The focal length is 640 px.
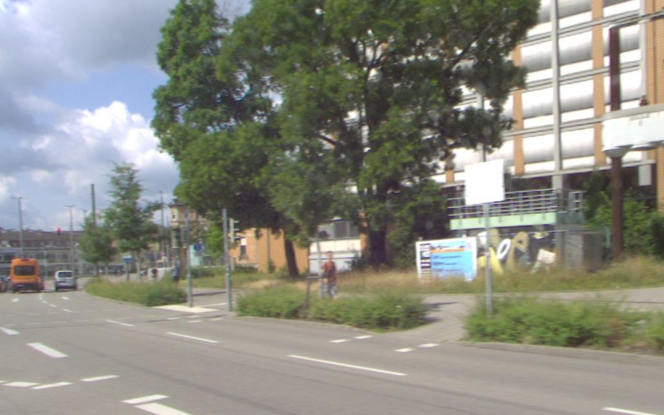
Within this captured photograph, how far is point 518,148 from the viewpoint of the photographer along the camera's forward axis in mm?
54355

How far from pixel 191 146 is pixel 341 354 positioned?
25.8 meters

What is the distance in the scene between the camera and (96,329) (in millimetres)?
17366

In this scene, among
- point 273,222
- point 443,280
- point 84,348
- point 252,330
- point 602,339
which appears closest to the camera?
point 602,339

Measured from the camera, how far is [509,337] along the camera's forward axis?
1140cm

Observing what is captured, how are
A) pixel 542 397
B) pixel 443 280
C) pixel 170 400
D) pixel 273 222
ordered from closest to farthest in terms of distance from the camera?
pixel 542 397, pixel 170 400, pixel 443 280, pixel 273 222

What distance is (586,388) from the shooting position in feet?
24.9

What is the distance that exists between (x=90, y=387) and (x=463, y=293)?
51.7 feet

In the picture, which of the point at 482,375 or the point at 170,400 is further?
the point at 482,375

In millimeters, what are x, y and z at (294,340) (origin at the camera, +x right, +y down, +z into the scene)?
(-791, 2747, 13712)

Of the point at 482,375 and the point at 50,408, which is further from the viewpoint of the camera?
the point at 482,375

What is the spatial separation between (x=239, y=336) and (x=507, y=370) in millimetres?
7469

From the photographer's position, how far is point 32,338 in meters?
15.4

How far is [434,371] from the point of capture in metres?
9.24

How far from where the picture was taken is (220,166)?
32052mm

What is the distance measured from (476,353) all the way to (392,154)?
20140 millimetres

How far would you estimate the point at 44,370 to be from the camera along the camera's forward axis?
404 inches

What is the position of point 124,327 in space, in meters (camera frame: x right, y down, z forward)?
(-5.73, 3.21, 18.01)

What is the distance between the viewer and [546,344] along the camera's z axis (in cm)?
1098

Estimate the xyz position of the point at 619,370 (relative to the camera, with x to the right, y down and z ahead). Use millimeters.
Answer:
(4120, 2232, 8806)

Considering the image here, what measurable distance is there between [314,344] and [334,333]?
206 cm

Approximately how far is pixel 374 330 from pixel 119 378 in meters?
6.63

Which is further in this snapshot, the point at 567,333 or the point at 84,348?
the point at 84,348
